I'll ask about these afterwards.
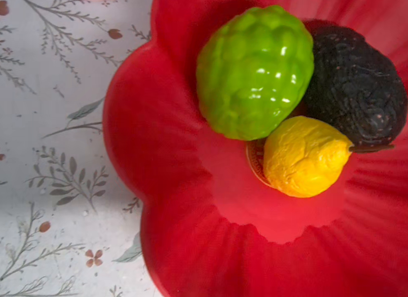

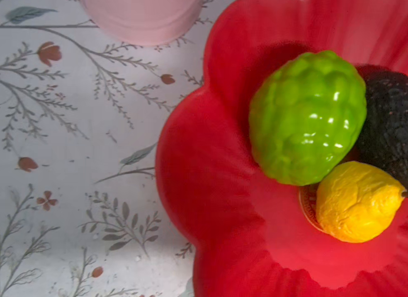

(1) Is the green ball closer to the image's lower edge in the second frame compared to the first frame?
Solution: yes
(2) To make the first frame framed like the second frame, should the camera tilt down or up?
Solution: up
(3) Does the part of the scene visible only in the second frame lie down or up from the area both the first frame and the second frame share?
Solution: up
